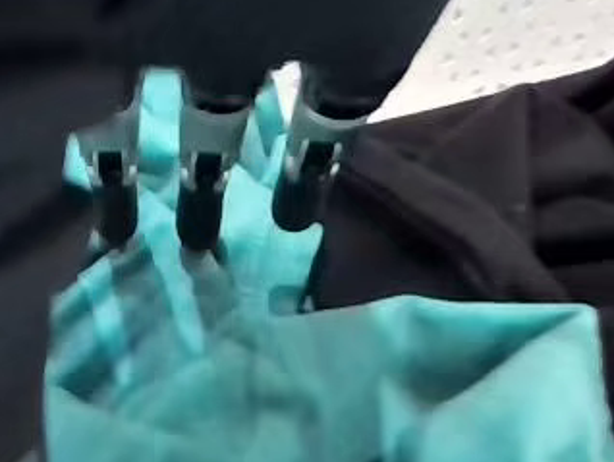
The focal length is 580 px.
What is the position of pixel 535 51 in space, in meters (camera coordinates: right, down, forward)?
(0.113, -0.089, 0.337)

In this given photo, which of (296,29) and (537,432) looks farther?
(537,432)

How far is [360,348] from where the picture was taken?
125mm

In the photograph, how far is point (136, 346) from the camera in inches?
5.07

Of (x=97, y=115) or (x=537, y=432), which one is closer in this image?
(x=97, y=115)

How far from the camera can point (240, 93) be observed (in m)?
0.08

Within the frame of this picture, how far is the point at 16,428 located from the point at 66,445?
51 millimetres

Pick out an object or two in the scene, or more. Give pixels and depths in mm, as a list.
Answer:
- teal cloth (369,433): 115 mm

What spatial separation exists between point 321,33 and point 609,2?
1.009 feet

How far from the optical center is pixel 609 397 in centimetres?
14.4

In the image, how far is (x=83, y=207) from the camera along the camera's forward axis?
0.06 meters

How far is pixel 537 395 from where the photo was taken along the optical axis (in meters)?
0.11

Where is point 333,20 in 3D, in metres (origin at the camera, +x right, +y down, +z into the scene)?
(0.002, -0.023, 0.070)

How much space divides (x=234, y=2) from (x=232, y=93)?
0.02 m

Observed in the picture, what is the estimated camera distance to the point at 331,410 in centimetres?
11.7

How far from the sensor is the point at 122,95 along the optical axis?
0.06 meters
